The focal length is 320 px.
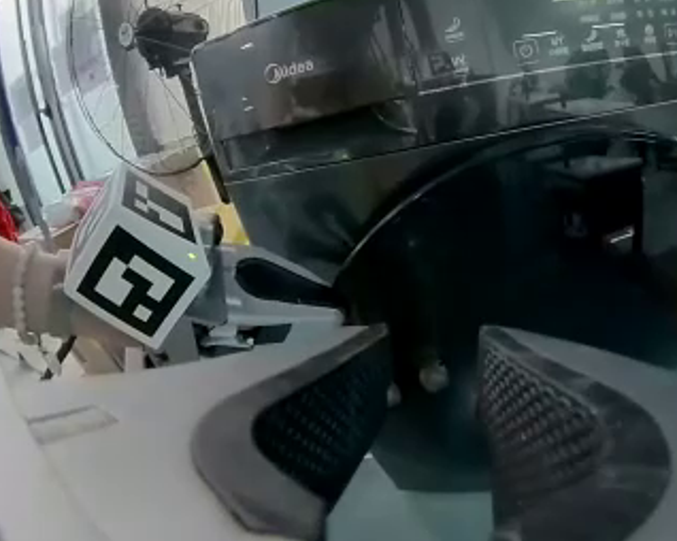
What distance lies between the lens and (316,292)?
0.998 feet

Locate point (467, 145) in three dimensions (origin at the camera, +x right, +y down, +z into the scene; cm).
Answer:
(9.7, -9.4, 21.9)

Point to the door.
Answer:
(588,256)

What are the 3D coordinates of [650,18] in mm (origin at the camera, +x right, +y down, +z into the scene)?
(228, -178, 114)

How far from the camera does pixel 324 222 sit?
0.30 meters

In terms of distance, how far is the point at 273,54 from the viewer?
0.754 ft

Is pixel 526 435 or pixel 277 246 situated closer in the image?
pixel 526 435

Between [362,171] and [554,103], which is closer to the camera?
[554,103]

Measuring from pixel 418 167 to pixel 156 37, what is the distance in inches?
34.95

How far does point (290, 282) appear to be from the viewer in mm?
302

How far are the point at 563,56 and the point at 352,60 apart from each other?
0.16 metres

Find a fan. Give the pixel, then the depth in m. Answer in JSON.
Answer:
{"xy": [160, 20], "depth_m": 0.682}

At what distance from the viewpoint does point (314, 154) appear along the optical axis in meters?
0.27

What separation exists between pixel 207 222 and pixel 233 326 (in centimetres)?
7.7

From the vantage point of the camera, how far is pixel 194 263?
206 mm

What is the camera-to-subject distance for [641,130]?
6.54 inches

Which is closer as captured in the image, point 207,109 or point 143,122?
point 207,109

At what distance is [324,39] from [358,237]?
174 millimetres

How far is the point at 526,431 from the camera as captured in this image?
0.08m
